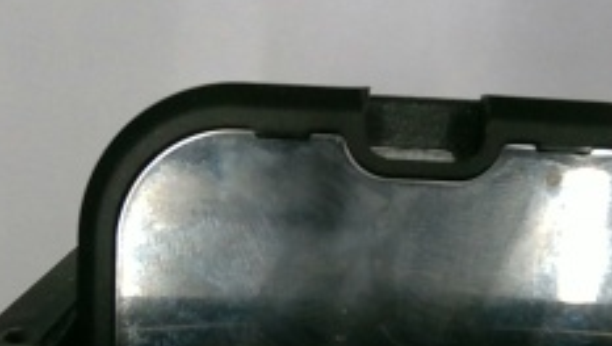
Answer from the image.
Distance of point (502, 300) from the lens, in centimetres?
6.6 centimetres.

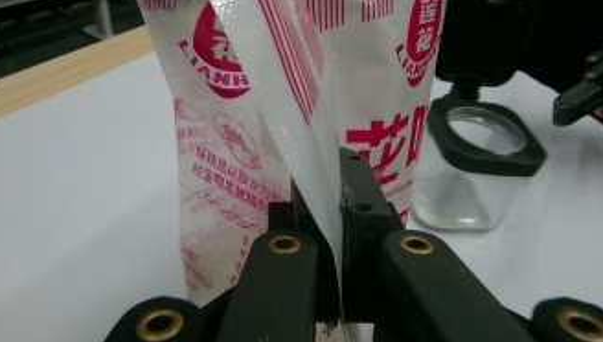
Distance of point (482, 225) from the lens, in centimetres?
33.1 centimetres.

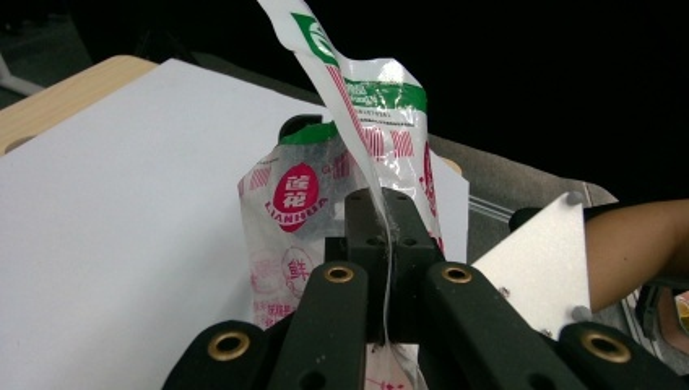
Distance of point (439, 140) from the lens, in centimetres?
166.9 centimetres.

